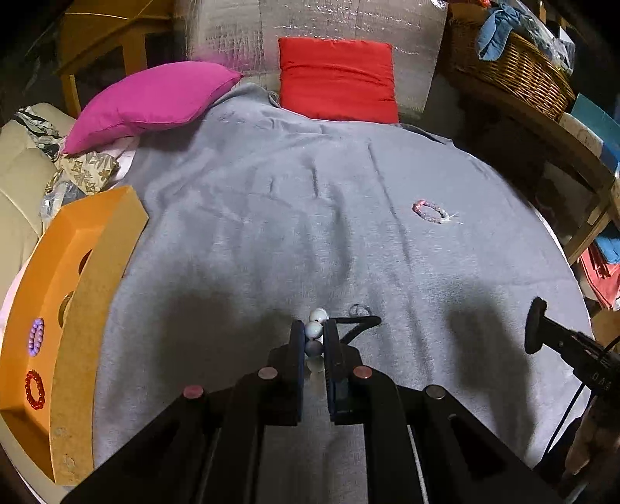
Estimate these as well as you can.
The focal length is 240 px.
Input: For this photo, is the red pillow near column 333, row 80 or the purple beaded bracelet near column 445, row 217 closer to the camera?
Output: The purple beaded bracelet.
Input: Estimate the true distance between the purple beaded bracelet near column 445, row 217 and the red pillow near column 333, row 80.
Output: Around 60.8 cm.
